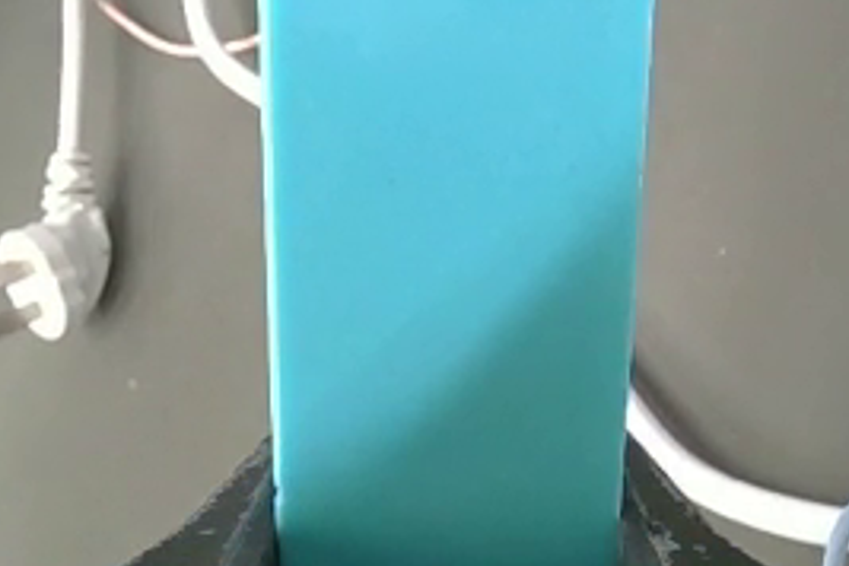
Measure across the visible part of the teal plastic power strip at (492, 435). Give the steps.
Actual size ≈ 2.9 cm
Opposite edges: (275, 435), (621, 435)
Apparent size = 621 - 275 = 346 px
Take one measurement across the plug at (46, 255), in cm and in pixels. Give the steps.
Actual size ≈ 3.2 cm
Opposite edges: (12, 230), (99, 294)
Apparent size = sqrt((99 - 12)^2 + (294 - 230)^2) = 108 px
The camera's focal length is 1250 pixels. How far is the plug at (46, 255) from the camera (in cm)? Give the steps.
Distance from the camera = focal length * actual size / apparent size = 1250 * 3.2 / 108 = 37.0 cm
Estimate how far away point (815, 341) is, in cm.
22.5
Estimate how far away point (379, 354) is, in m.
0.10
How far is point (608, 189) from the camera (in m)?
0.10
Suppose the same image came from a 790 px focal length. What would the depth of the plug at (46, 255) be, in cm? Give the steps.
Distance from the camera = focal length * actual size / apparent size = 790 * 3.2 / 108 = 23.4 cm
